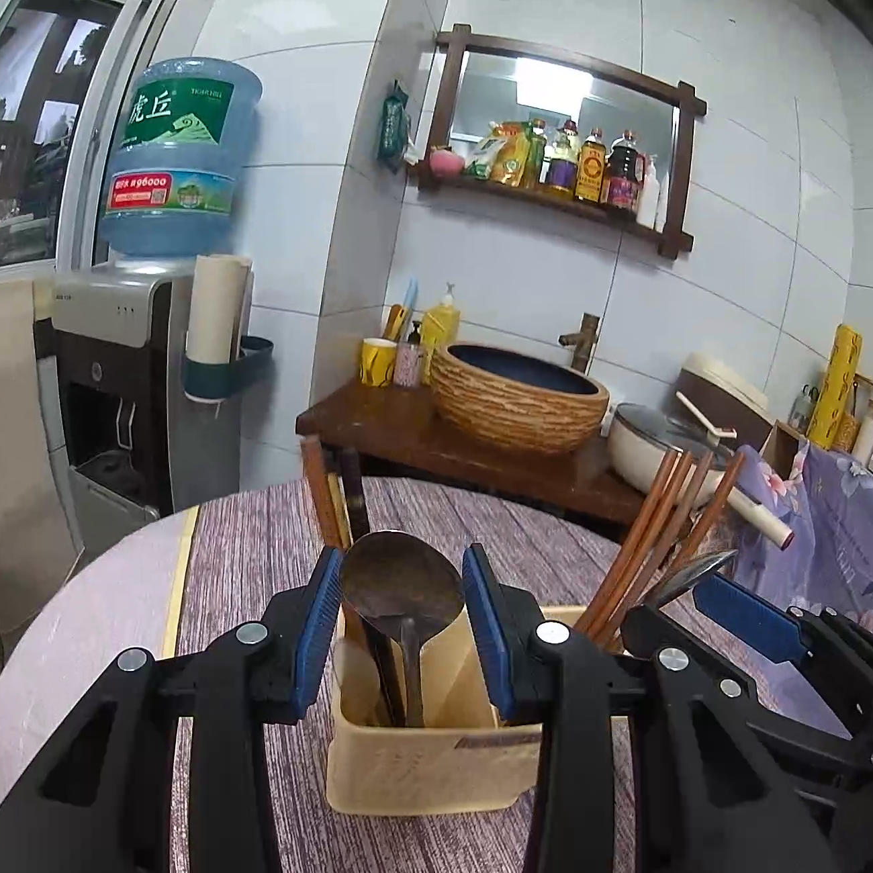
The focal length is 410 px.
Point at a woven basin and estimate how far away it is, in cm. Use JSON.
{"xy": [517, 397], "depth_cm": 67.5}
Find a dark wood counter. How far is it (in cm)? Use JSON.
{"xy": [416, 430], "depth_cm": 78.8}
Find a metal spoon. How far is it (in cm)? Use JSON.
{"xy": [403, 591], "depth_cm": 11.8}
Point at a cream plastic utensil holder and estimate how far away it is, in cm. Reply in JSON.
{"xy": [430, 759], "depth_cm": 13.8}
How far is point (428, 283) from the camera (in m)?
1.042
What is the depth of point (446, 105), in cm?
81.1
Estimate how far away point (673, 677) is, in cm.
5.7
